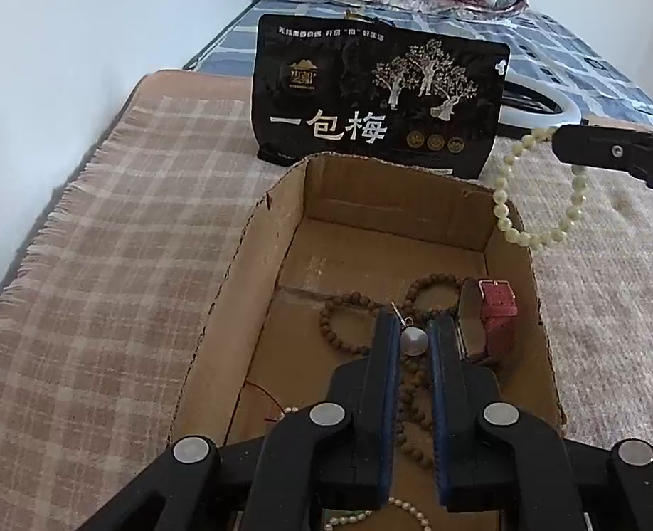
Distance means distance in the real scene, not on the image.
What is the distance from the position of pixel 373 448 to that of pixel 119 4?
0.550 meters

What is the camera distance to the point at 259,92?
1.255 feet

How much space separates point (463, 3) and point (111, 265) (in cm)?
111.0

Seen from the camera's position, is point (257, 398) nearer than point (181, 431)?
No

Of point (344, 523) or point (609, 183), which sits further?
point (609, 183)

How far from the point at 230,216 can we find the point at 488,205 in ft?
0.695

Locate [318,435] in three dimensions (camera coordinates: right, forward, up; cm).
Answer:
(-0.2, 7.4, -3.0)

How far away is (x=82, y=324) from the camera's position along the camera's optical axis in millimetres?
278

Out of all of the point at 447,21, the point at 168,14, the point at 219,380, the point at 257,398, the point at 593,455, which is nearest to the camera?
the point at 593,455

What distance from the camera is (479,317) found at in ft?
0.818

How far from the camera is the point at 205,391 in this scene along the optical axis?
0.681 ft

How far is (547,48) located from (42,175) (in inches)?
45.33

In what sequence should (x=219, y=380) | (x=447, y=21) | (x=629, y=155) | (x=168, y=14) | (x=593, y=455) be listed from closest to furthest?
(x=593, y=455)
(x=629, y=155)
(x=219, y=380)
(x=168, y=14)
(x=447, y=21)

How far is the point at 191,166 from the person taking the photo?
41.7 cm

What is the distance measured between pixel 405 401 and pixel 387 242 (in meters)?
0.141

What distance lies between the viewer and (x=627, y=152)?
13.9 centimetres

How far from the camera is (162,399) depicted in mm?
248

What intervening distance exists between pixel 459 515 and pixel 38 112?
1.484 feet

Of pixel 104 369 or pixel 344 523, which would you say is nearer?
pixel 344 523

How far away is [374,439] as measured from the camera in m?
0.075

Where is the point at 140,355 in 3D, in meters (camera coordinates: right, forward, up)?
(-0.124, 0.267, -0.060)

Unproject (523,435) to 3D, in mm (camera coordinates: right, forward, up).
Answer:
(34, 69, -32)

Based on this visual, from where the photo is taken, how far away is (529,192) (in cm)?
42.0
